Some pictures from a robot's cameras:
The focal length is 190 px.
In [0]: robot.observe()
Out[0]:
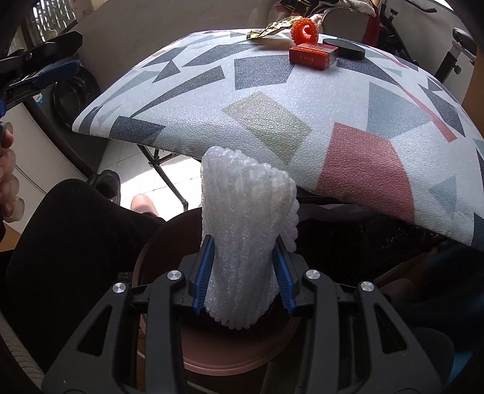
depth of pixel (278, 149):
13.4 centimeters
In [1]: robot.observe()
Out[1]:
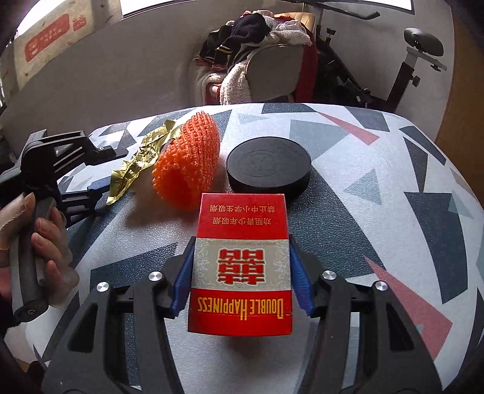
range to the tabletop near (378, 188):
17.0 centimeters
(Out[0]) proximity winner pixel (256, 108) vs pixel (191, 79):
pixel (256, 108)
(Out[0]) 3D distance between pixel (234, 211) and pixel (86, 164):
118.2 centimeters
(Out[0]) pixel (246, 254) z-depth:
10.7 centimeters
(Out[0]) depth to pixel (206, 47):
34.1 centimeters
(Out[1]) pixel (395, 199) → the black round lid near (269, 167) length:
15.0 centimeters
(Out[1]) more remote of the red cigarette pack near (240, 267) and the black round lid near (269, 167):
the black round lid
